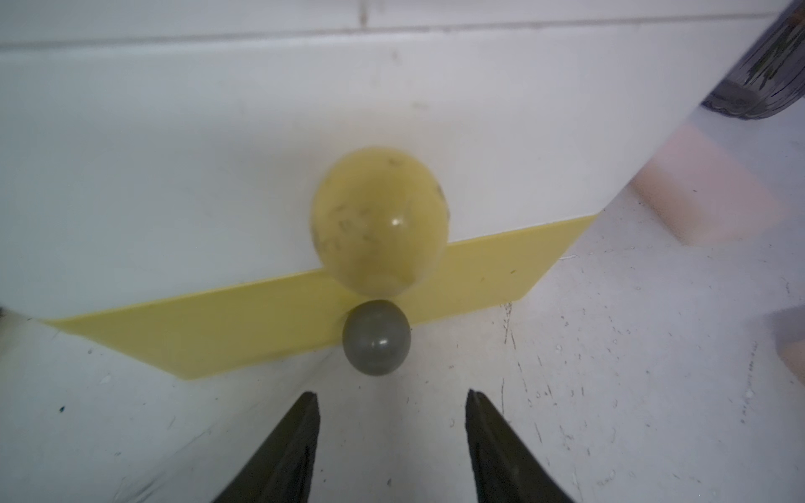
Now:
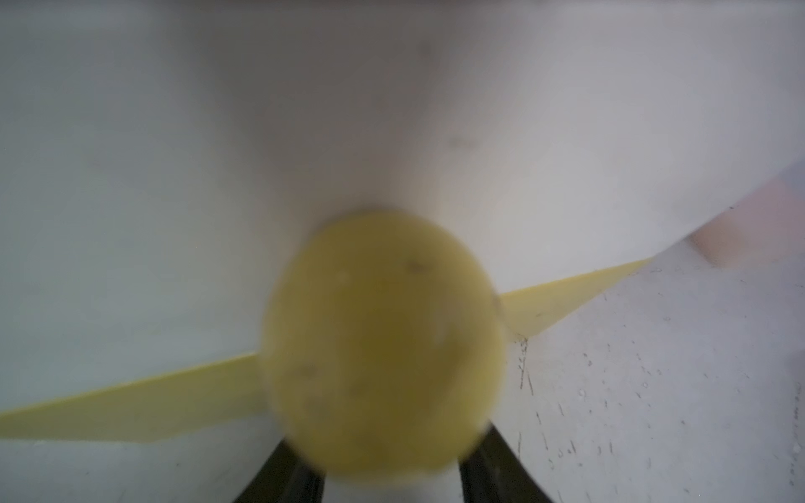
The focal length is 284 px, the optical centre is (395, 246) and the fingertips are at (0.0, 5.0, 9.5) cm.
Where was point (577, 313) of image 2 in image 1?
[555, 281]
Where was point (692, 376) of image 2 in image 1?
[658, 334]
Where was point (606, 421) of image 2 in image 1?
[579, 370]
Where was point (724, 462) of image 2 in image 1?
[683, 404]
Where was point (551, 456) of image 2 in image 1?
[530, 397]
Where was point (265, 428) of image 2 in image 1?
[287, 372]
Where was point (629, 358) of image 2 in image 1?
[601, 320]
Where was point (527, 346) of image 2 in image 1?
[511, 310]
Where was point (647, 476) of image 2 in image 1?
[614, 413]
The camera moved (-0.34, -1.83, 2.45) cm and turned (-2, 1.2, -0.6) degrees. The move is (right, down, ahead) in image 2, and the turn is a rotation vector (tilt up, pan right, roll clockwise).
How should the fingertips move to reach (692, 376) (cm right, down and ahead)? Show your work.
Same point in image 1: (658, 334)
Lens distortion: small
With the camera's turn undone = (658, 334) rotated by (2, -1.2, 0.6) degrees = (644, 324)
Disparity in y = 324 − 376 = -52 px
Pixels from centre = 324 − 246 = 78 px
Depth = (focal length × move down − pixels from centre × move ahead) ÷ disparity = (284 × (-1.83) − 78 × 2.45) ÷ (-52) = (-519.72 − 191.1) ÷ (-52) = -710.82 ÷ (-52) = 13.7 cm
Right of the camera ≈ 14.4 cm
Down from the camera ≈ 5.9 cm
From the fingertips = (right, down, depth) − fingertips = (14.4, 5.9, 13.7) − (0.0, 5.0, 9.5) = (14.4, 0.9, 4.2) cm
Between the fingers? no
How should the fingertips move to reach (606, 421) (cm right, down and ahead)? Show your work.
Same point in image 1: (579, 370)
Lens distortion: small
With the camera's turn undone = (579, 370) rotated by (2, -1.2, 0.6) degrees = (567, 359)
Disparity in y = 359 − 421 = -62 px
Pixels from centre = 359 − 246 = 113 px
Depth = (focal length × move down − pixels from centre × move ahead) ÷ disparity = (284 × (-1.83) − 113 × 2.45) ÷ (-62) = (-519.72 − 276.85) ÷ (-62) = -796.57 ÷ (-62) = 12.8 cm
Right of the camera ≈ 9.5 cm
Down from the camera ≈ 7.4 cm
From the fingertips = (right, down, depth) − fingertips = (9.5, 7.4, 12.8) − (0.0, 5.0, 9.5) = (9.5, 2.4, 3.3) cm
Between the fingers? no
